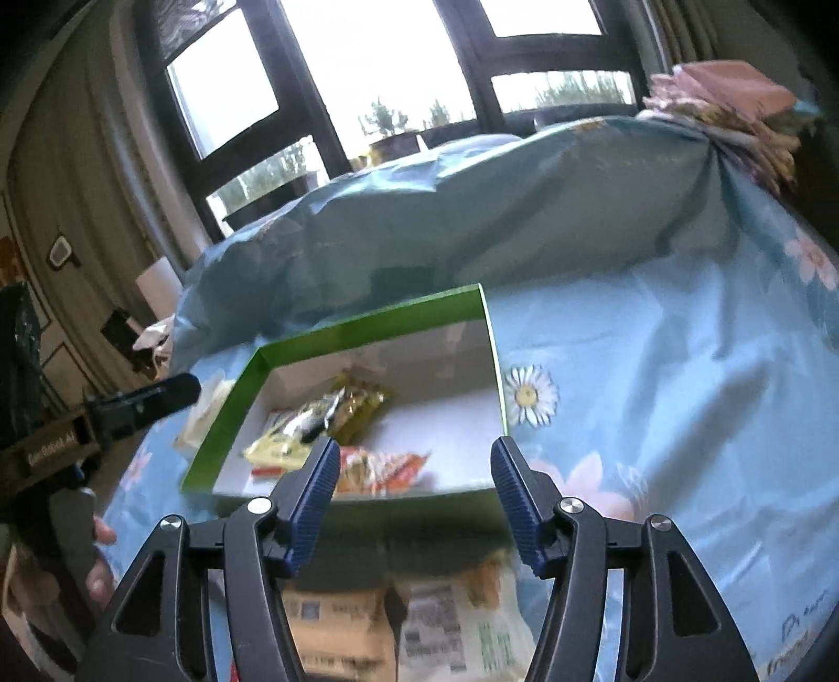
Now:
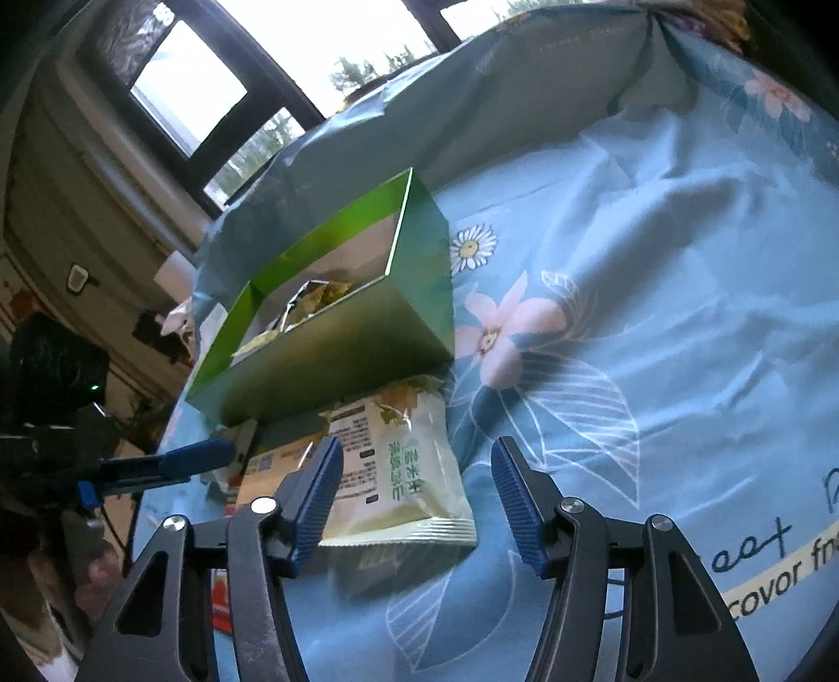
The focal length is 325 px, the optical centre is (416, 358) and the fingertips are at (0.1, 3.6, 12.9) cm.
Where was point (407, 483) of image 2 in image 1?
[501, 659]
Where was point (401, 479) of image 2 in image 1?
[494, 656]
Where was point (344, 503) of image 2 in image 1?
[425, 667]
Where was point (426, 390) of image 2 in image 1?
[502, 567]
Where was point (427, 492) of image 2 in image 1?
[519, 666]
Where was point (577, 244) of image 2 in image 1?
[645, 433]
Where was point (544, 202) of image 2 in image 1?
[604, 359]
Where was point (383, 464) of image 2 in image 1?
[471, 640]
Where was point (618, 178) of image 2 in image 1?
[674, 346]
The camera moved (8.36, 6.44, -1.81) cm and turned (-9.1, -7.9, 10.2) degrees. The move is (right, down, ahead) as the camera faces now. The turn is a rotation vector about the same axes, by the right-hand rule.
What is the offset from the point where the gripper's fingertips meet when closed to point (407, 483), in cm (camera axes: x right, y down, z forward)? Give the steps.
Same point in image 1: (501, 659)
Lens distortion: too large to triangulate
Depth by eye ~ 13.2 cm
Right of the camera ~ -0.4 cm
Down from the camera ~ 5.4 cm
From the fingertips = (right, down, depth) - fingertips = (-0.4, 5.4, 13.2) - (0.1, 3.6, 12.9) = (-0.5, 1.8, 0.3) cm
Between the fingers? maybe
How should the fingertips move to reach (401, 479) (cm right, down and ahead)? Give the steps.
Same point in image 1: (494, 656)
Lens distortion: too large to triangulate
Depth by eye ~ 13.5 cm
Right of the camera ~ -0.6 cm
Down from the camera ~ 5.3 cm
From the fingertips = (right, down, depth) - fingertips = (-0.6, 5.3, 13.5) - (0.1, 3.6, 12.9) = (-0.7, 1.7, 0.6) cm
Between the fingers? maybe
